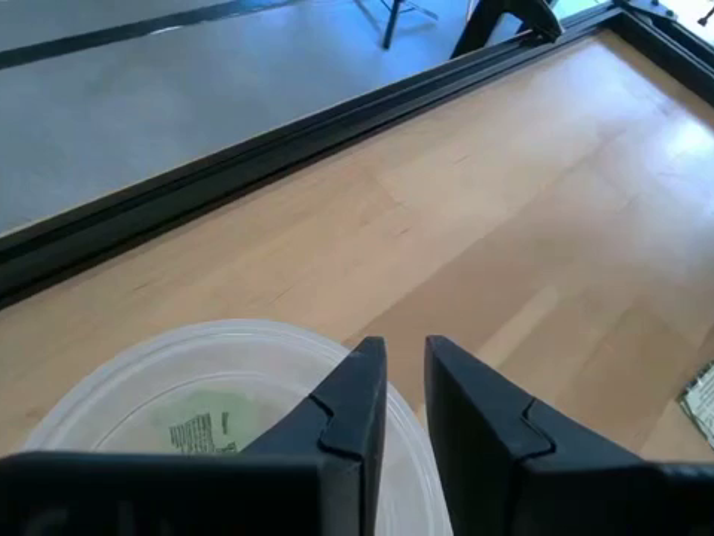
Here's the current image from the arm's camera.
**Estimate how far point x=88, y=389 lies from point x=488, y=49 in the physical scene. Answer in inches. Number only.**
16.1

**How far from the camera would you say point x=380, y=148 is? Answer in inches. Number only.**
12.7

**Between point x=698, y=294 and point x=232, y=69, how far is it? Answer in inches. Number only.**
64.1

